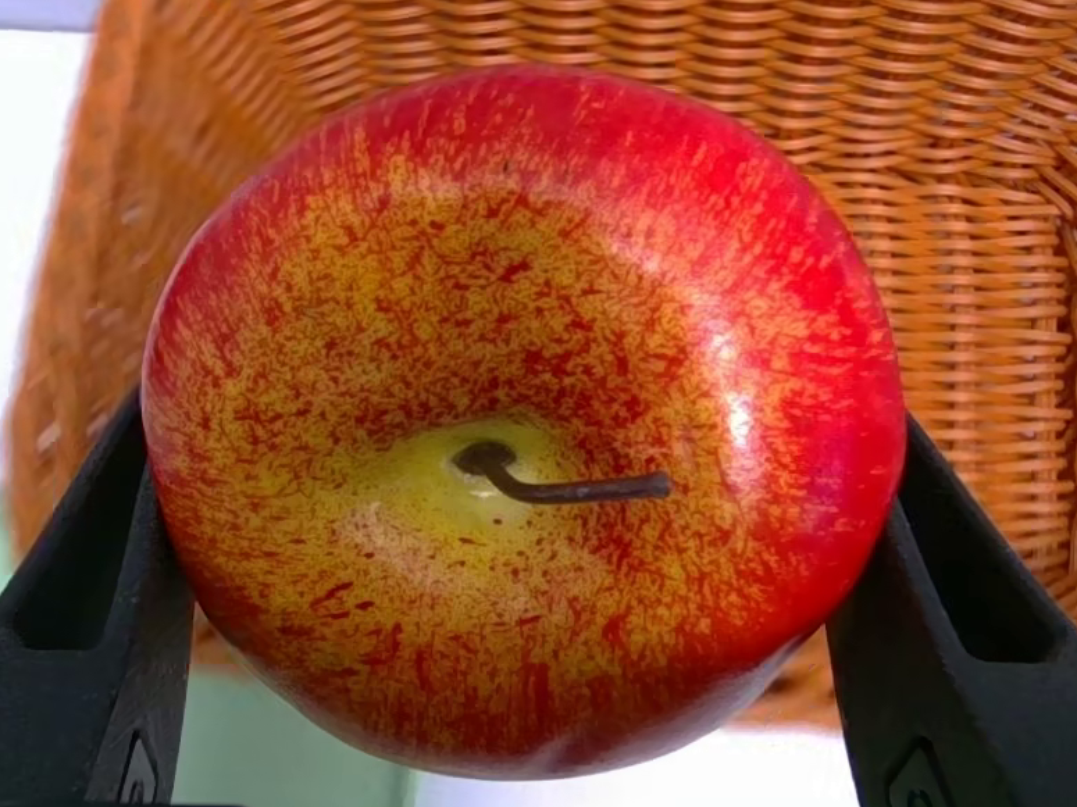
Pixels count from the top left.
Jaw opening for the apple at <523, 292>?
I'd say 69 millimeters.
